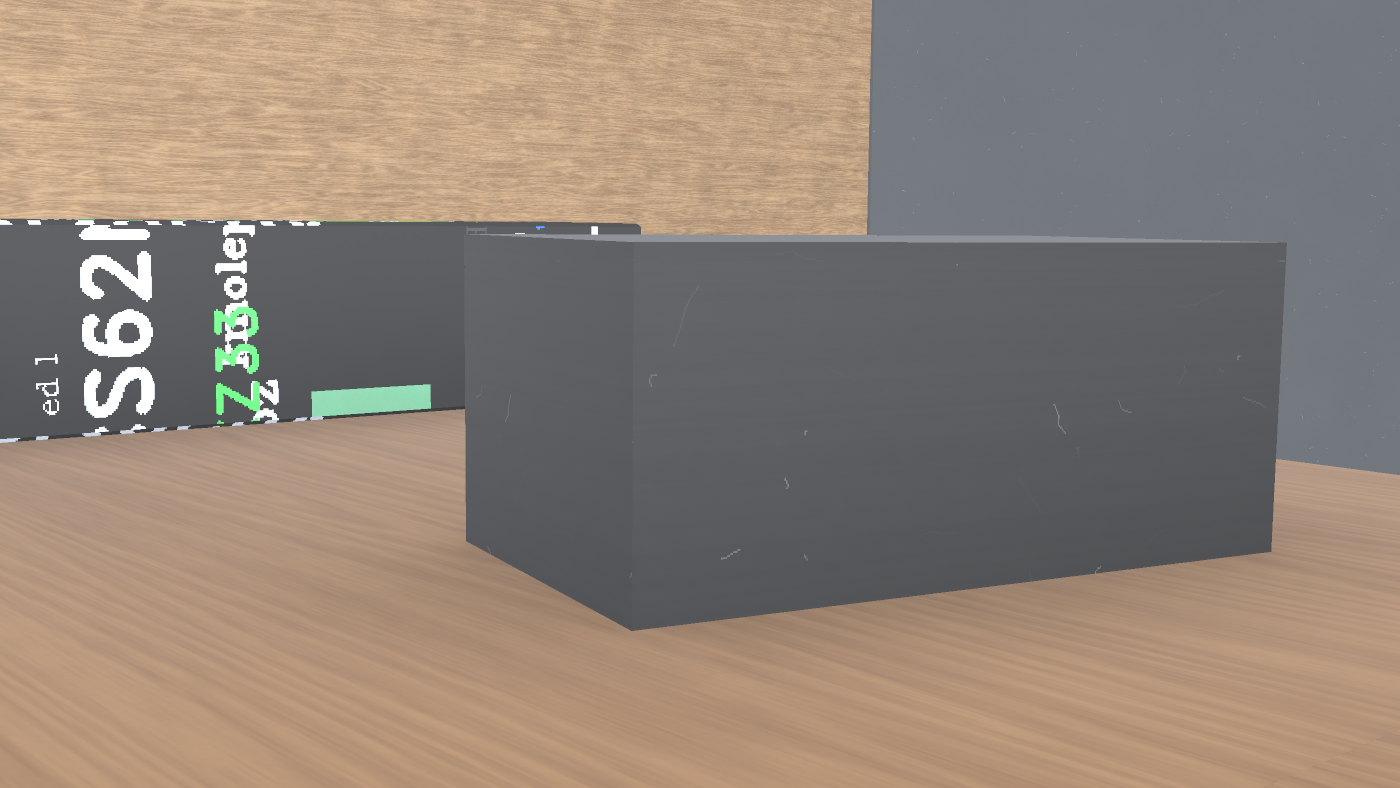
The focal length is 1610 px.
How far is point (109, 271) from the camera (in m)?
0.313
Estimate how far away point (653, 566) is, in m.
0.173
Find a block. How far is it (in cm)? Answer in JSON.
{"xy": [862, 413], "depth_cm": 18.4}
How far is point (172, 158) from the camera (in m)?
3.057
